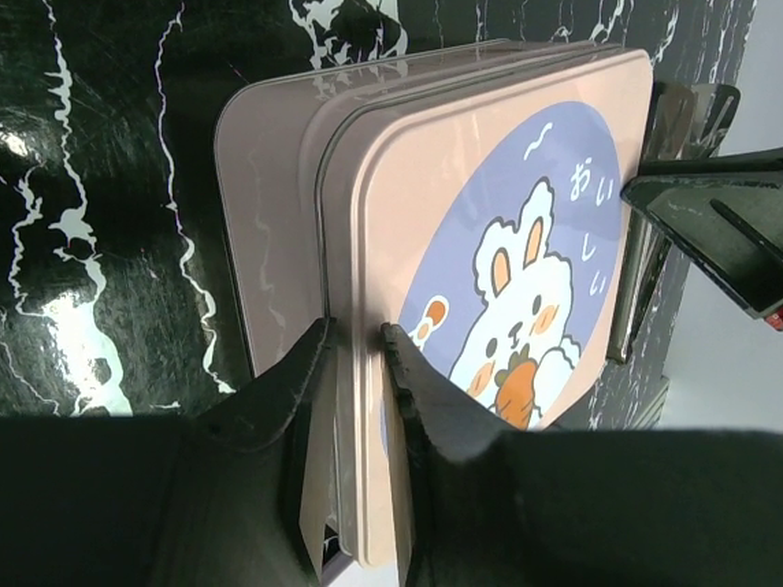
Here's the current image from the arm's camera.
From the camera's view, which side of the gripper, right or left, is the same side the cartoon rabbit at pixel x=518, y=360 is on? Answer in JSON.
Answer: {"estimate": "right"}
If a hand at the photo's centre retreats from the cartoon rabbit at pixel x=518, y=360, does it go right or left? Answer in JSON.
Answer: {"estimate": "left"}
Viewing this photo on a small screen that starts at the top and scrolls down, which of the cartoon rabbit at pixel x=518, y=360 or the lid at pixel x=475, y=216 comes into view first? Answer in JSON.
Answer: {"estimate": "the lid"}
